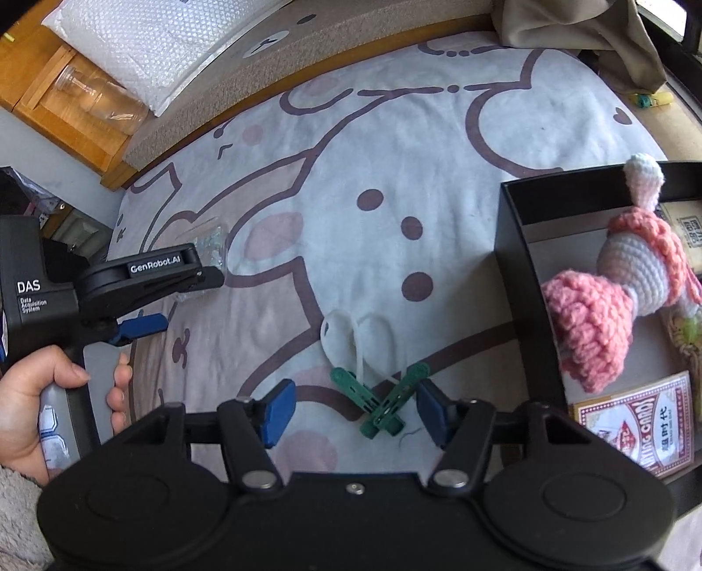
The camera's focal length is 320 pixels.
The spot at (595, 313) to the spot at (388, 355), how far?
(A) 12.5 cm (B) 22.4 cm
-> A
Next, the distance between the spot at (188, 304) and the spot at (226, 272).
(A) 2.5 cm (B) 23.1 cm (C) 5.3 cm (D) 11.0 cm
-> C
Length of the straight line joining the spot at (553, 421) and the spot at (348, 301)?
(A) 9.4 cm (B) 16.2 cm
-> B
How far away from the viewer does the spot at (553, 421) sit?
(A) 4.0 cm (B) 7.4 cm
-> B
Which is nearer in depth, the spot at (348, 301) or the spot at (188, 304)?
(A) the spot at (188, 304) (B) the spot at (348, 301)
-> B
